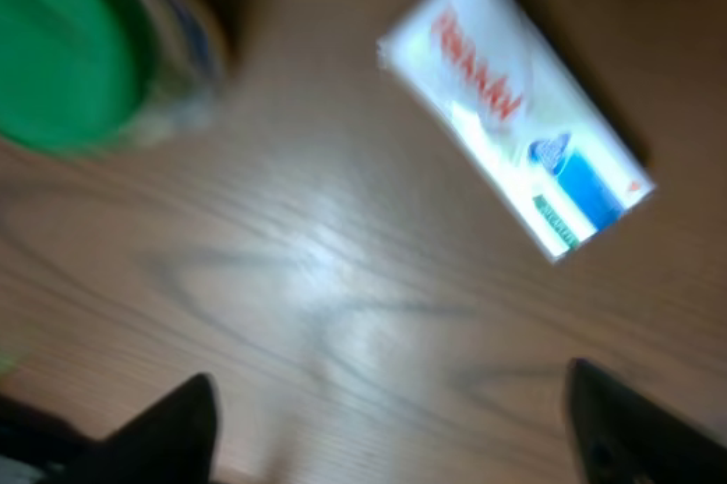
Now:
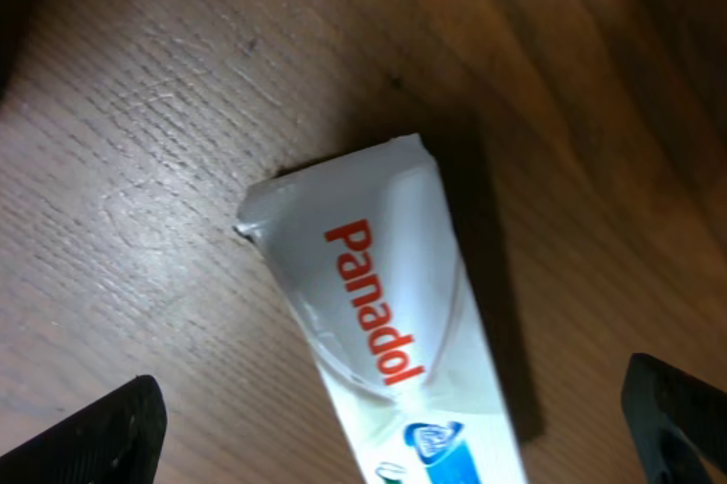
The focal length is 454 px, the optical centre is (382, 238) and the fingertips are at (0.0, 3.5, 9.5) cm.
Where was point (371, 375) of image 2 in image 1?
[491, 115]
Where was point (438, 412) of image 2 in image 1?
[546, 128]
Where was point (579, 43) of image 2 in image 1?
out of view
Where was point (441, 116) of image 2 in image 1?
out of view
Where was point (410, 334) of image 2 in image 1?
[504, 73]
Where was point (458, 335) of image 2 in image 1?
[537, 65]
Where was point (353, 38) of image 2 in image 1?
out of view
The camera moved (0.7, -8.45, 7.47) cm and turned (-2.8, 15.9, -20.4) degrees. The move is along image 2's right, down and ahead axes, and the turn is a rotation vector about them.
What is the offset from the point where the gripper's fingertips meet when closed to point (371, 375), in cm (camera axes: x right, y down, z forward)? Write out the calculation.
Same point in image 1: (491, 115)
Lens distortion: small
With the camera's turn undone = (491, 115) rotated by (2.8, -15.9, 20.4) degrees = (405, 119)
Disparity in y = 119 - 375 = -256 px
Pixels from centre = 119 - 238 = -119 px
Depth = (focal length · move down - pixels from centre · move ahead) / disparity = (454 · (-8.45) - (-119) · 7.47) / (-256) = (-3836.3 - (-888.93)) / (-256) = -2947.37 / (-256) = 11.5 cm
Right of the camera = (x - centre x) · depth / focal length = (371 - 382) · 11.5 / 454 = -0.3 cm
Down from the camera = (y - centre y) · depth / focal length = (375 - 238) · 11.5 / 454 = 3.5 cm
Offset = (right, down, depth) - fingertips = (-0.3, 3.5, 11.5) - (0.0, 3.5, 9.5) = (-0.3, 0.0, 2.0) cm
Would closing now pinch that exact spot? no
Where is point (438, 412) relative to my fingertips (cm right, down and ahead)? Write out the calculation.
Same point in image 1: (546, 128)
Lens distortion: small
With the camera's turn undone = (546, 128) rotated by (2.8, -15.9, 20.4) degrees = (446, 152)
Disparity in y = 152 - 412 = -260 px
Pixels from centre = 152 - 238 = -86 px
Depth = (focal length · move down - pixels from centre · move ahead) / disparity = (454 · (-8.45) - (-86) · 7.47) / (-260) = (-3836.3 - (-642.42)) / (-260) = -3193.88 / (-260) = 12.3 cm
Right of the camera = (x - centre x) · depth / focal length = (438 - 382) · 12.3 / 454 = 1.5 cm
Down from the camera = (y - centre y) · depth / focal length = (412 - 238) · 12.3 / 454 = 4.7 cm
Offset = (right, down, depth) - fingertips = (1.5, 4.7, 12.3) - (0.0, 3.5, 9.5) = (1.5, 1.2, 2.8) cm
Would closing now pinch that exact spot? no
